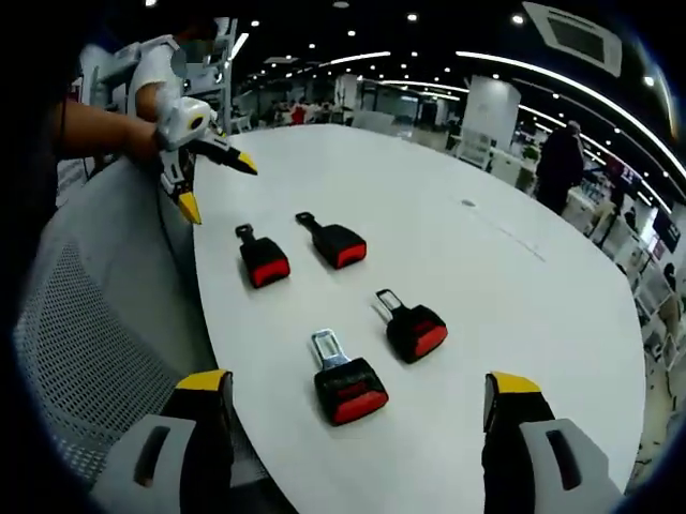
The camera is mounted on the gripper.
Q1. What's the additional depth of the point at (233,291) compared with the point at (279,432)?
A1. Around 10.8 centimetres, I think.

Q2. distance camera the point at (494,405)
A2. 6.6 centimetres.

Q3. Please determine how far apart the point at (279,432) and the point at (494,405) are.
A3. Somewhere around 16.5 centimetres.

